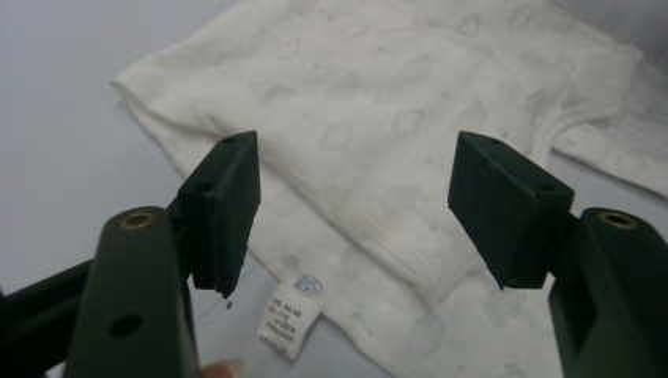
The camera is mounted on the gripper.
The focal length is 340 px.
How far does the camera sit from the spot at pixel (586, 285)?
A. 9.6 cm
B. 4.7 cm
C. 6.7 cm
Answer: C. 6.7 cm
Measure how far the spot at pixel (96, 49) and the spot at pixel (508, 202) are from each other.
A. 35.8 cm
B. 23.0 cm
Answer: B. 23.0 cm
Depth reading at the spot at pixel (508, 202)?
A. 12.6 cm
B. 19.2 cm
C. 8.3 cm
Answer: C. 8.3 cm
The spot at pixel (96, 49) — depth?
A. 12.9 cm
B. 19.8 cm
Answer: B. 19.8 cm
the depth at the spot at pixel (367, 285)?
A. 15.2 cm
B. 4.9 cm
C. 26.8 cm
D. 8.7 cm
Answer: A. 15.2 cm
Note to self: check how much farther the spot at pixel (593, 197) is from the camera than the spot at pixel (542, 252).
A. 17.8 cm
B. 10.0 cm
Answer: B. 10.0 cm
